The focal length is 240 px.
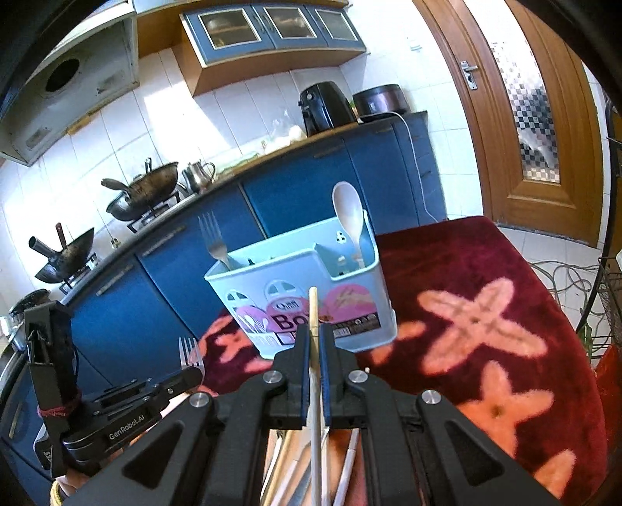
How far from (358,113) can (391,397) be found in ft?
5.062

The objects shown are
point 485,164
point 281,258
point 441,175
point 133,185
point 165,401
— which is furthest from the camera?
point 441,175

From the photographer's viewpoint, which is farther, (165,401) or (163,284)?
(163,284)

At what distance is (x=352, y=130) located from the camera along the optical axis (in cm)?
84.7

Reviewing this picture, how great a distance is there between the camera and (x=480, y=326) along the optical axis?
20.9 cm

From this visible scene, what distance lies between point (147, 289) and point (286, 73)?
56.00 inches

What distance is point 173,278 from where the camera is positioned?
0.614 metres

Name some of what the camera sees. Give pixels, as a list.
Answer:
- metal fork (191, 355)
- pale chopstick (313, 311)

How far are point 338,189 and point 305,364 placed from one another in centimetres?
18.5

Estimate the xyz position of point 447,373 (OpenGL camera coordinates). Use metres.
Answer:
(0.128, -0.097, -0.184)

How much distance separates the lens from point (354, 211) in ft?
0.766

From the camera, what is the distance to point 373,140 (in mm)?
941

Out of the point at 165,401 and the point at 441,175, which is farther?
the point at 441,175

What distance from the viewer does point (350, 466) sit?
0.144m

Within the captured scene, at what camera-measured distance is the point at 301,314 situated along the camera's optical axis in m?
0.245

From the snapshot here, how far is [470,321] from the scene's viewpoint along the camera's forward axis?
22.1 cm

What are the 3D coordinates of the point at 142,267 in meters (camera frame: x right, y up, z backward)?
(-0.482, 0.008, -0.555)

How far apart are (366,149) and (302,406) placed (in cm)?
106.0
